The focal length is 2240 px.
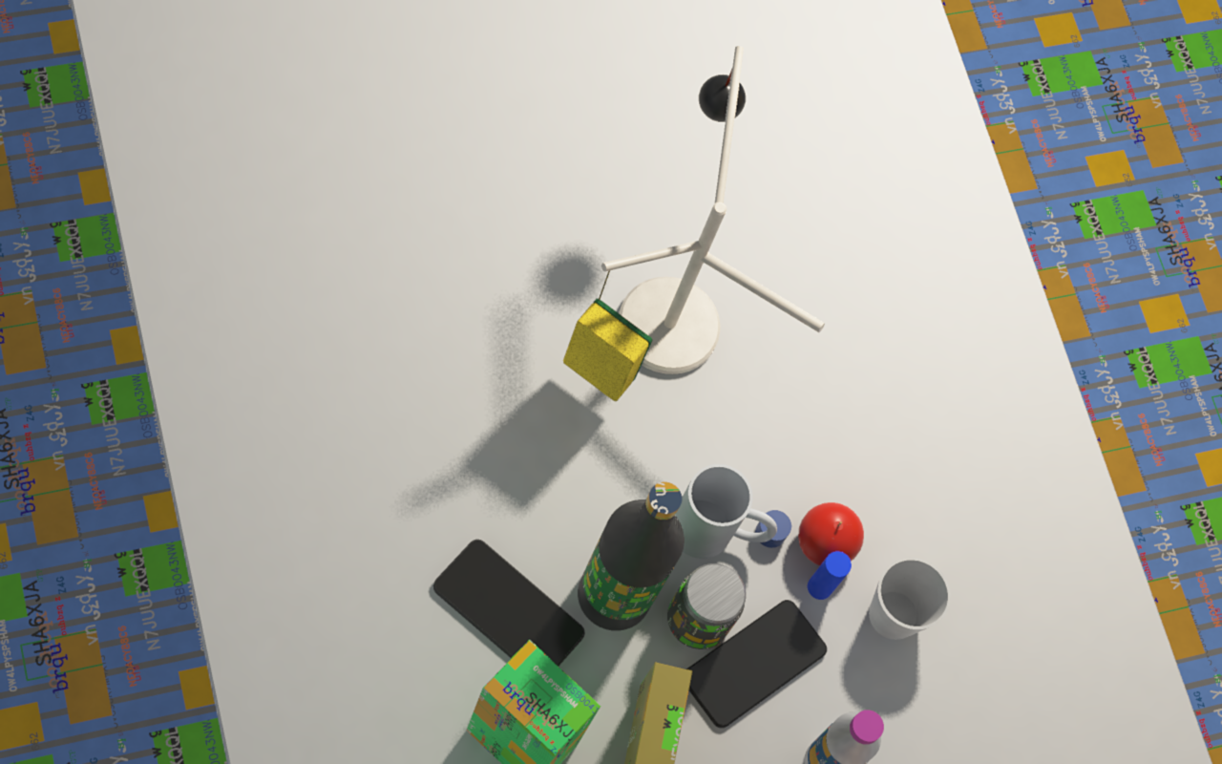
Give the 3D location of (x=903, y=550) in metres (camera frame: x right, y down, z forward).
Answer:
(0.305, 0.176, 2.340)

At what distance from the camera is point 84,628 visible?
3041mm

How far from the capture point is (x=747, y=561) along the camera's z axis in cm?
231.0

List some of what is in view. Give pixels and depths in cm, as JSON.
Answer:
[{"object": "box", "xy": [531, 711], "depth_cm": 204.4}, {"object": "phone", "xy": [755, 663], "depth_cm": 226.1}]

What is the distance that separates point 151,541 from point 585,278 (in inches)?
38.67

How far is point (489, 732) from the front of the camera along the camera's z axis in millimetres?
2140

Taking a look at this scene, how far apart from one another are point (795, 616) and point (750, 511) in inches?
5.21

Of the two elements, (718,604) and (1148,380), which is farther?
(1148,380)

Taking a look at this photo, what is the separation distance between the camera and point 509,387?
7.686ft

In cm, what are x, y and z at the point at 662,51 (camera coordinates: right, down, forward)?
(5.7, -37.2, 252.3)

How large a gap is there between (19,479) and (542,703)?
1.308 metres

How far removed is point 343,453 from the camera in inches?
90.08

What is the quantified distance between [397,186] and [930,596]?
712 millimetres

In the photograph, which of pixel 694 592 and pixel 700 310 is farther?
pixel 700 310

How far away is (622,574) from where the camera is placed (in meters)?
2.101

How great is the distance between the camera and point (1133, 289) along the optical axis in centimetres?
348.4

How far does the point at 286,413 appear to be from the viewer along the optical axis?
2295mm

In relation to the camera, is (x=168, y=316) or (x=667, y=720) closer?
(x=667, y=720)
